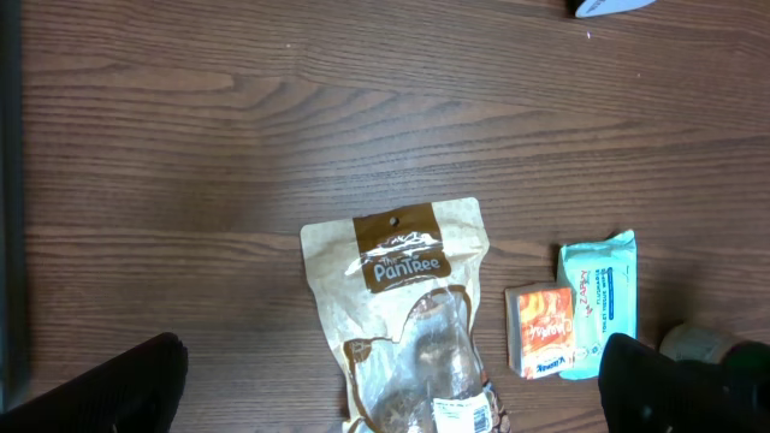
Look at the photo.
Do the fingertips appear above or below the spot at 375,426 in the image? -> In the image, the fingertips are above the spot at 375,426.
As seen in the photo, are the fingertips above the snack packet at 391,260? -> No.
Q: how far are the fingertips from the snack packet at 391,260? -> I'd put it at 21.4 cm.
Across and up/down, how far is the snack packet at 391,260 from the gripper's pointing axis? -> Go 0.5 cm to the right and 9.5 cm down.
